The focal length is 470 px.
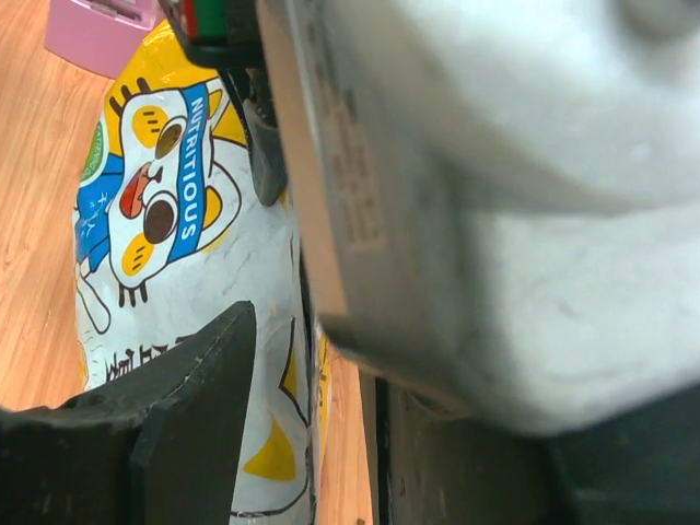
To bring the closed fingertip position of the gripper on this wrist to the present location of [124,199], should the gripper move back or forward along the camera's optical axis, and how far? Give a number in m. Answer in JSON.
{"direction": "forward", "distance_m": 0.091}

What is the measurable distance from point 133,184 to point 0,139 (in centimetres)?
22.4

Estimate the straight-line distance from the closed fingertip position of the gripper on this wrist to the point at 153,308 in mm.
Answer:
94

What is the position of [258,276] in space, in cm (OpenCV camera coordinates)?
(-3.5, 0.5, 17.9)

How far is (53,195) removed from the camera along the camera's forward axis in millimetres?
374

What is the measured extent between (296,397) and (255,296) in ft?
0.13

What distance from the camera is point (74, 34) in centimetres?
39.3

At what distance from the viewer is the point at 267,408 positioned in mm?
168

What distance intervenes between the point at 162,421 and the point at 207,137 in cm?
17.3

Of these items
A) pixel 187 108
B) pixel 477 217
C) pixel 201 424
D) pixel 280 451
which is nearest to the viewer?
pixel 477 217

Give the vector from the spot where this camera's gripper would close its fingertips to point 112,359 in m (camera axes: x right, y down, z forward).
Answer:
(-0.099, 0.029, 0.069)

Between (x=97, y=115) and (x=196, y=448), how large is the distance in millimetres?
425

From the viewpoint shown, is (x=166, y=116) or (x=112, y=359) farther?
(x=166, y=116)

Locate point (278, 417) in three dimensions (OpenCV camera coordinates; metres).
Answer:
(-0.026, 0.056, 0.169)

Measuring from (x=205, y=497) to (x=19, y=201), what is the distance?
1.230 feet

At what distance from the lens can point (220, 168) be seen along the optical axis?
0.20m

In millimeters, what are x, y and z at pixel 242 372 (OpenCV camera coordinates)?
(-29, 29, 123)

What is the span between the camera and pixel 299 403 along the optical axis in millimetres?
173

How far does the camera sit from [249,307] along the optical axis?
5.67 inches

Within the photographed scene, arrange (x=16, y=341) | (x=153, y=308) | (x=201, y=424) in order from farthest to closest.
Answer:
1. (x=16, y=341)
2. (x=153, y=308)
3. (x=201, y=424)

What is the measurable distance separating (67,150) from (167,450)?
41.1cm

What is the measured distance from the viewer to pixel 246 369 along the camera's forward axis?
0.428 feet

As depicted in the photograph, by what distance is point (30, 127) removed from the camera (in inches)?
14.99

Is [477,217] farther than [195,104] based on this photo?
No

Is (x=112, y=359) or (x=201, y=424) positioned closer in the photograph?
(x=201, y=424)

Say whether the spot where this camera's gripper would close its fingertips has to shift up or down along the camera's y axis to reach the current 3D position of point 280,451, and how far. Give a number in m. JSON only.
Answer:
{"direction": "down", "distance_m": 0.051}

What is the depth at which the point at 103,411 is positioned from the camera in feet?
0.23
